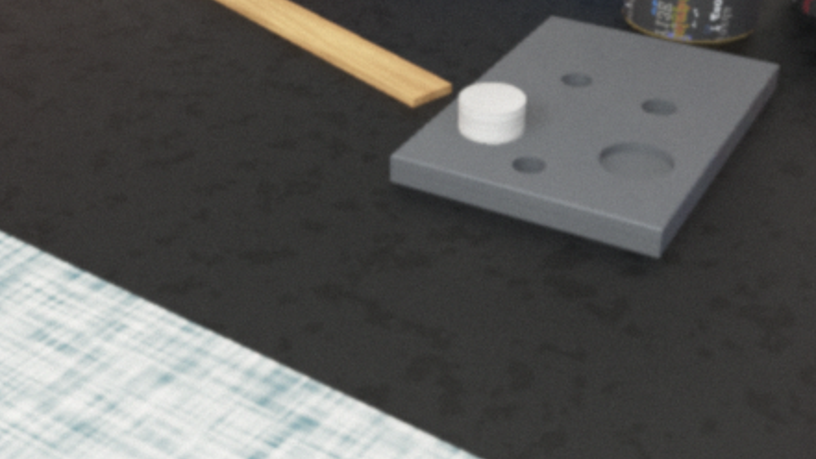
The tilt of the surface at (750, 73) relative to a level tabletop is 0 degrees.
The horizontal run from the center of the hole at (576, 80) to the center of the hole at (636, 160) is 2 inches.
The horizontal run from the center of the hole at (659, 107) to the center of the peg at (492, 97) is 2 inches.
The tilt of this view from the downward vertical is 57 degrees.
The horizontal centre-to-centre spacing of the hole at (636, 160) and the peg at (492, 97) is 2 inches.
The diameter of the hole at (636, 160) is 1 inch.
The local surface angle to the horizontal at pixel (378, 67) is 1 degree.
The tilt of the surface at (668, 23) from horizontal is 90 degrees.
